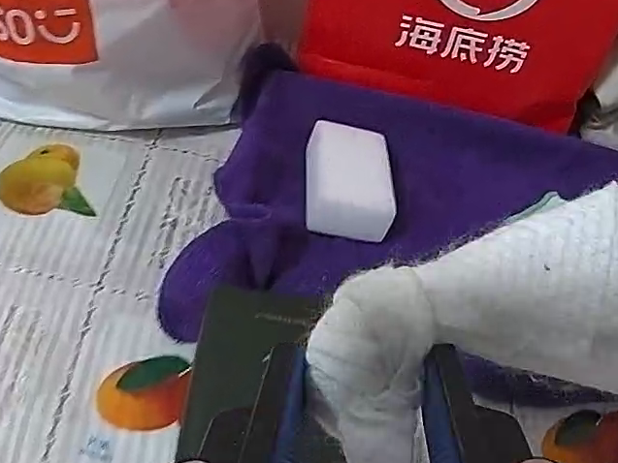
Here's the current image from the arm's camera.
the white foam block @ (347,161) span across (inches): 2.1
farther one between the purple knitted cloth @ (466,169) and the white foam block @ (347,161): purple knitted cloth
